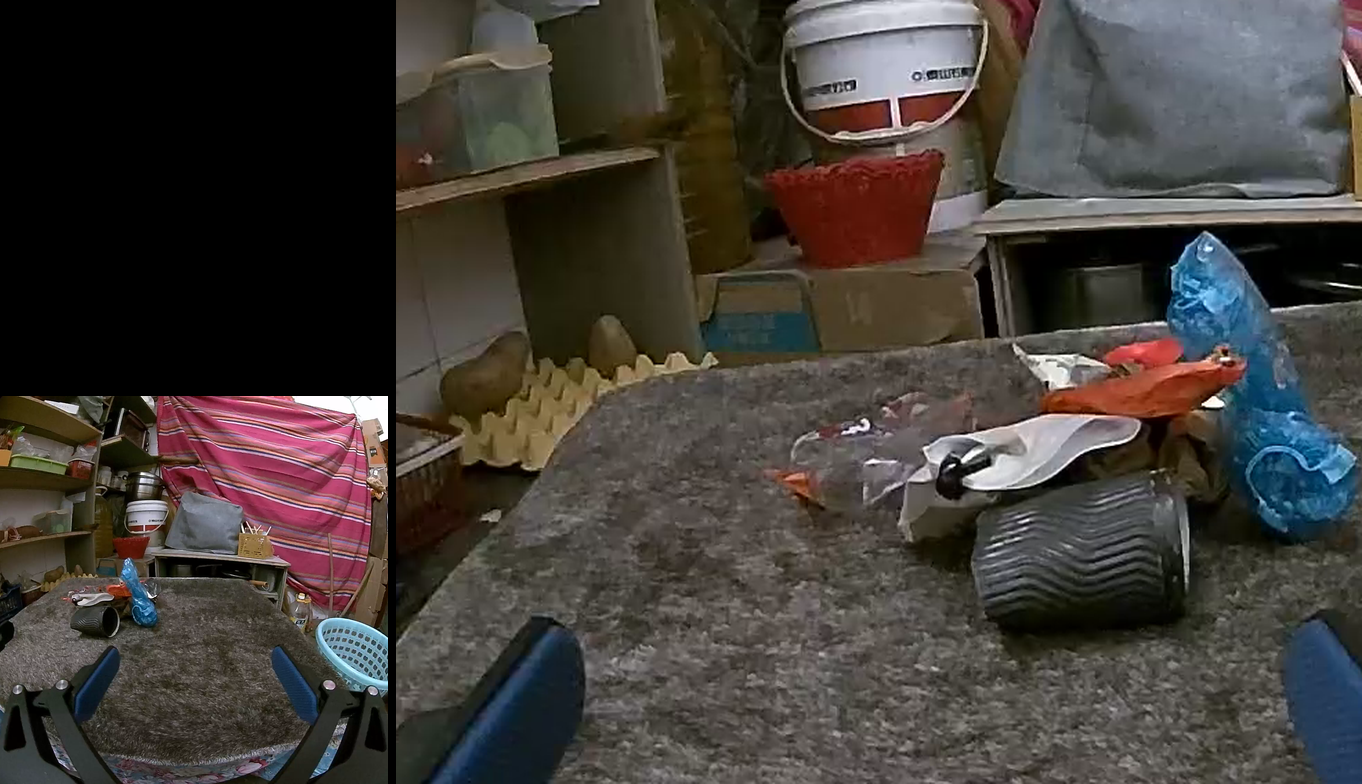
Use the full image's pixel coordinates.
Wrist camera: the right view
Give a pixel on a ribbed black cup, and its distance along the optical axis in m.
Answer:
[1081, 565], 0.288 m

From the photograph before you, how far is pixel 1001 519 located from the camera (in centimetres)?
31.2

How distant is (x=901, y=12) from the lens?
112.1cm

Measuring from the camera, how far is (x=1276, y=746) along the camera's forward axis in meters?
0.228

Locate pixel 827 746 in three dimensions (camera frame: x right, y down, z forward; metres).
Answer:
(-0.018, 0.119, 0.270)

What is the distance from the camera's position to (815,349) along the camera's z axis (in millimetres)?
1006

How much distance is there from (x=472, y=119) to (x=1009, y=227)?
0.619 meters

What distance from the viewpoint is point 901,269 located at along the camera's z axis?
0.960 m

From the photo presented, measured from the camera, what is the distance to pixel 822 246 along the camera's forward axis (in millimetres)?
1048

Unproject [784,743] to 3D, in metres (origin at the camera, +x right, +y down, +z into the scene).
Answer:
(-0.033, 0.120, 0.273)

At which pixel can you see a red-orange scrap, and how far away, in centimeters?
(1152, 386), 32.7 centimeters

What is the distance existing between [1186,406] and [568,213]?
0.902 metres

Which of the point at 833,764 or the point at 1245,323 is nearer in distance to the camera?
the point at 833,764

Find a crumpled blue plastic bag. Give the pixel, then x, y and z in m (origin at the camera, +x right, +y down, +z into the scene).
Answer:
(1254, 413), at (0.153, 0.009, 0.325)

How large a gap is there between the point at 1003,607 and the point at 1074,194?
0.984 metres

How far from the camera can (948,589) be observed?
356mm

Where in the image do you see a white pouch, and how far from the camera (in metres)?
(1010,463), 0.329 metres

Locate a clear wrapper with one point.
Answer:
(868, 463)

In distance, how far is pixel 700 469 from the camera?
51.4 cm

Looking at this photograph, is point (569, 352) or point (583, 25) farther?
point (569, 352)

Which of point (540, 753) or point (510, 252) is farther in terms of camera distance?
point (510, 252)

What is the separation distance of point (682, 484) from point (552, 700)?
403mm
